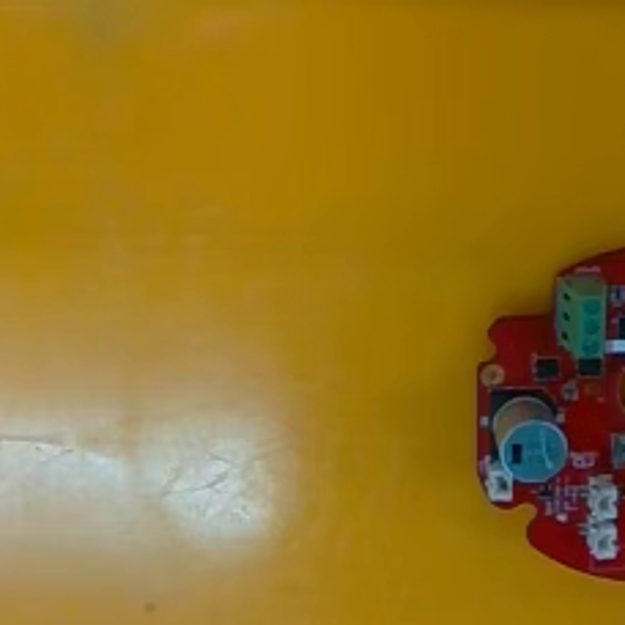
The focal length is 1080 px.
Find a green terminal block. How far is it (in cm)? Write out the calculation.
Pixel: (579, 311)
Opposite edges: (578, 359), (582, 274)
Apparent size = √((582 - 578)² + (359 - 274)²) = 85 px
True size ≈ 2.0 cm
Depth = focal length × true size / apparent size = 1080 × 2.0 / 85 = 25.4 cm
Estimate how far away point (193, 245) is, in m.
0.26
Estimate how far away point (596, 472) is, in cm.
27.2
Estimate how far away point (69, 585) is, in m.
0.30
